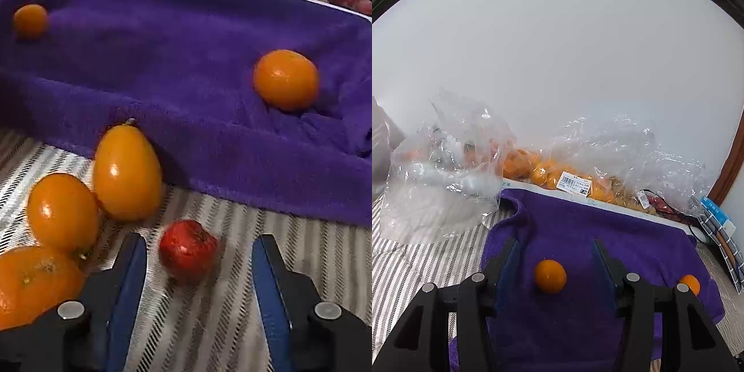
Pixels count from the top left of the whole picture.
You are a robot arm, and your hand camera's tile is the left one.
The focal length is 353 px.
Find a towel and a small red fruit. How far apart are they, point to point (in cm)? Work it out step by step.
Towel: at (192, 40), depth ≈ 27.3 cm
Small red fruit: at (190, 252), depth ≈ 12.9 cm
Offset in the image plane ≈ 12.8 cm
Depth offset = 27.3 - 12.9 = 14.4 cm
Distance = √(offset in the image plane² + depth offset²) = √(12.8² + 14.4²) = 19.3 cm
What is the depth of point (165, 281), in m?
0.138
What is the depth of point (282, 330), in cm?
7.2
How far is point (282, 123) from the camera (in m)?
0.202
